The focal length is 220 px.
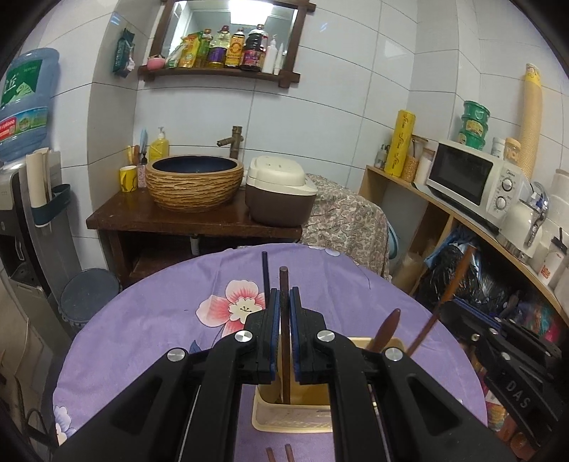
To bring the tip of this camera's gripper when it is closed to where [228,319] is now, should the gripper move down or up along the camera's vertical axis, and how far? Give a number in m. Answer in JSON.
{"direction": "down", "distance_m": 0.105}

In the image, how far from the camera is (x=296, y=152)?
1.054m

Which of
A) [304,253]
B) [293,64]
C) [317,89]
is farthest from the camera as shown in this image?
[317,89]

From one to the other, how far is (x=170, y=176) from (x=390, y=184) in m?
1.192

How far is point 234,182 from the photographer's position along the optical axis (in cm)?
71.8

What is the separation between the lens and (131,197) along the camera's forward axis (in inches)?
28.71

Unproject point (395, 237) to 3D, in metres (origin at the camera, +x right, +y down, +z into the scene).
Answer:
(0.557, -0.003, 1.003)

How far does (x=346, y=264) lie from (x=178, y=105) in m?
0.988

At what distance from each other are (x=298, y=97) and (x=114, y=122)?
2.809ft

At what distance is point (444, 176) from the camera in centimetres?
73.4

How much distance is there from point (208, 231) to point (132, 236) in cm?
39.9

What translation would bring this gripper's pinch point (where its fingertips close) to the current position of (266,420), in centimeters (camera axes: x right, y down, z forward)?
(-1.8, 14.9, 3.3)

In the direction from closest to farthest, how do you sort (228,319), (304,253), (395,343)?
(395,343) → (228,319) → (304,253)

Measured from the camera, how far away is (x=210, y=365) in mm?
61

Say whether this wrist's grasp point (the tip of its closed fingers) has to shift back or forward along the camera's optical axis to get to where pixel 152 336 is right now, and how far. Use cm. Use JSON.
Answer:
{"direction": "forward", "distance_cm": 14.8}

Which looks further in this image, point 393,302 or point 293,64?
point 293,64

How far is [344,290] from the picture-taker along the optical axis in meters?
0.463

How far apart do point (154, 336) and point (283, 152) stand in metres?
0.984

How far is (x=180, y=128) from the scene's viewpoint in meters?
0.859

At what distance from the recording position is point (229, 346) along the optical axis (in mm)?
72

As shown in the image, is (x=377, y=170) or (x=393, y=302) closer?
(x=393, y=302)

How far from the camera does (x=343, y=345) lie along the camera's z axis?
71 mm

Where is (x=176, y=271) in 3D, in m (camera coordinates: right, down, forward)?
(-0.228, 0.069, 0.415)

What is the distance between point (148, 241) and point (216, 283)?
28.98 inches

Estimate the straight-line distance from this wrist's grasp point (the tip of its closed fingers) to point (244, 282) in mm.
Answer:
325

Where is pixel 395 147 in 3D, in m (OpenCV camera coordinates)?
(0.562, -0.460, 0.933)

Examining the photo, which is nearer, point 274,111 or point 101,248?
point 101,248
